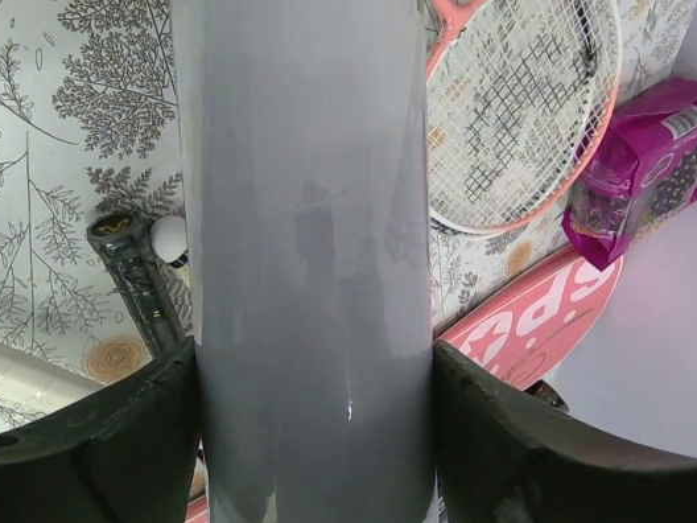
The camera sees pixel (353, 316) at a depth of 0.107 metres.
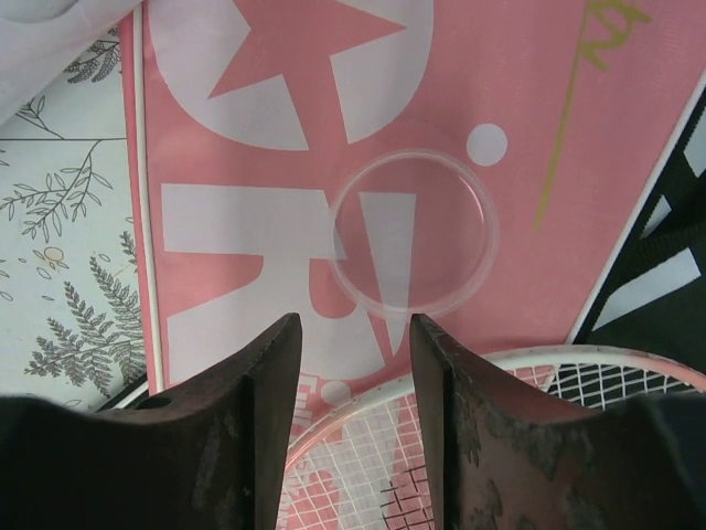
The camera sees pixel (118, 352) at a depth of 0.208 metres.
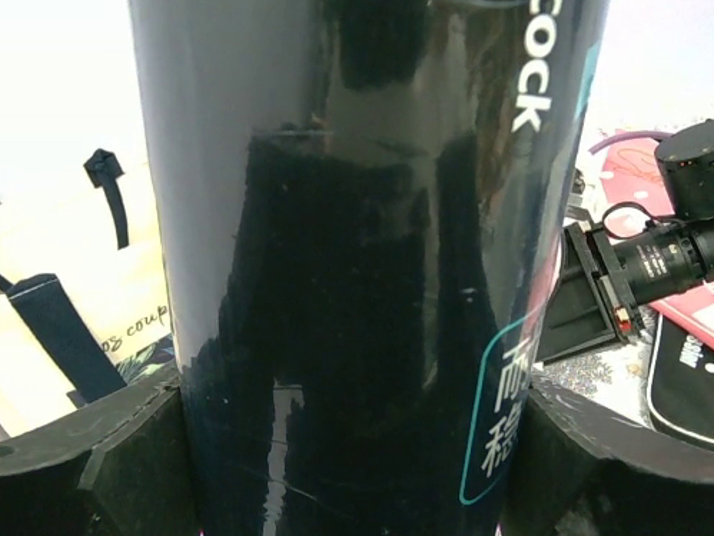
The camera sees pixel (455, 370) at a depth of 0.077 metres.
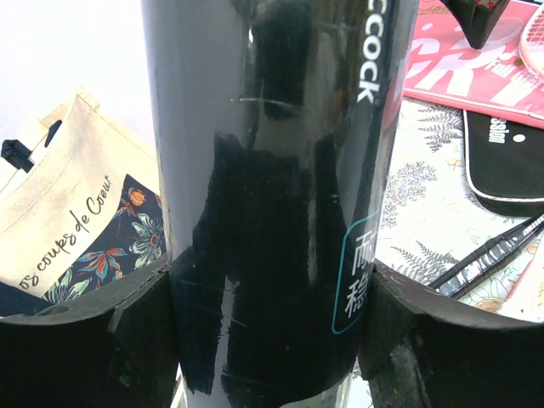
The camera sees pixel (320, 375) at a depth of 0.091 metres.
